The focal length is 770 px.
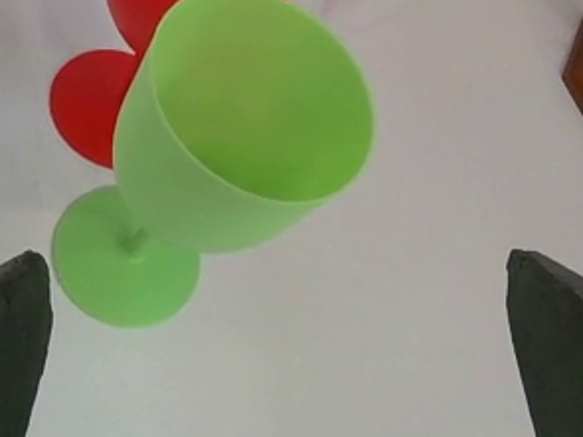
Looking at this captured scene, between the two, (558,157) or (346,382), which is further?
(558,157)

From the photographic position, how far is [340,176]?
0.875ft

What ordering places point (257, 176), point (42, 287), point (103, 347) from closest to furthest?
1. point (42, 287)
2. point (257, 176)
3. point (103, 347)

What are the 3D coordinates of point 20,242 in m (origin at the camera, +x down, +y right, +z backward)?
(0.011, -0.130, -0.368)

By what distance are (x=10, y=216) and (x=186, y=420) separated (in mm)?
129

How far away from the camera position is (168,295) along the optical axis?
0.39m

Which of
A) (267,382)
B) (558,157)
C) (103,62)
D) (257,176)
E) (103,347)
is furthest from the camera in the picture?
(558,157)

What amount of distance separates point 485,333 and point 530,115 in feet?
0.62

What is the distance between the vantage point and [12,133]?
0.39 meters

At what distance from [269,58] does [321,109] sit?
2.8cm

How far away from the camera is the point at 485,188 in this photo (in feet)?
1.72

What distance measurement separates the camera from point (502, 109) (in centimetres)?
56.7

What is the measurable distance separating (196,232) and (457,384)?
9.53 inches

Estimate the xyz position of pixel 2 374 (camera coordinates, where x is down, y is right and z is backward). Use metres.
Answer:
(0.025, -0.046, -0.124)

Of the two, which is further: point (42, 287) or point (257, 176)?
point (257, 176)

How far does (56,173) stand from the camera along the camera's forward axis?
1.279 feet

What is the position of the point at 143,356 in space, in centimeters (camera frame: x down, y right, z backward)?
(6.6, -7.2, -37.4)

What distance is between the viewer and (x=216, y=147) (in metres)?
0.33

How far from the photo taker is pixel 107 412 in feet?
1.17

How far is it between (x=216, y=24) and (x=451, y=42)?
0.34 m

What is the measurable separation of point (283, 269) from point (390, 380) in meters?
0.09

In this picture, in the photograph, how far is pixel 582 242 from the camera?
0.55 meters
